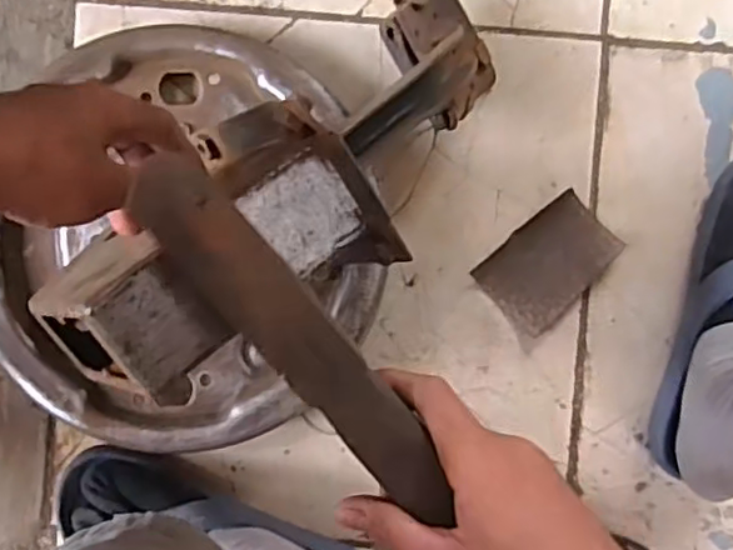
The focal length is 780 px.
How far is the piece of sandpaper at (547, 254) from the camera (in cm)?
61.1
